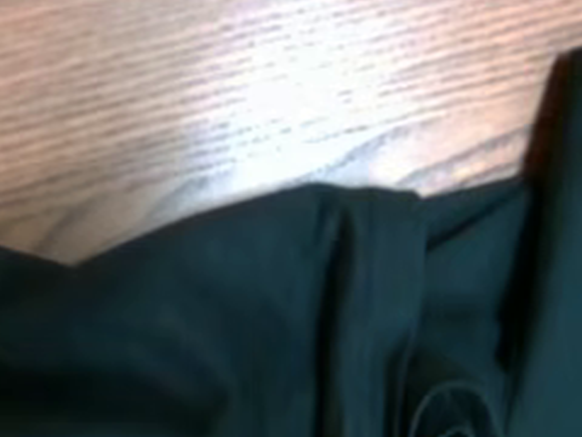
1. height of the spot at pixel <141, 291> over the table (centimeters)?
2.4
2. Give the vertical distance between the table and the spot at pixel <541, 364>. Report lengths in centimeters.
3.7
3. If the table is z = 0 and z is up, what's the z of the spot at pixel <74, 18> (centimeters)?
0.0
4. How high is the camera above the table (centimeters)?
31.4
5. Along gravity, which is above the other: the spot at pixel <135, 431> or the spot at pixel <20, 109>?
spot at pixel <135, 431>
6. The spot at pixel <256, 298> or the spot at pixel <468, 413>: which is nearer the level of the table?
spot at pixel <256, 298>
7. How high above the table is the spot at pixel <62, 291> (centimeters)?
1.9
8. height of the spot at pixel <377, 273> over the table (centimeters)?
3.4
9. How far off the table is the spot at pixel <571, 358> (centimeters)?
3.6
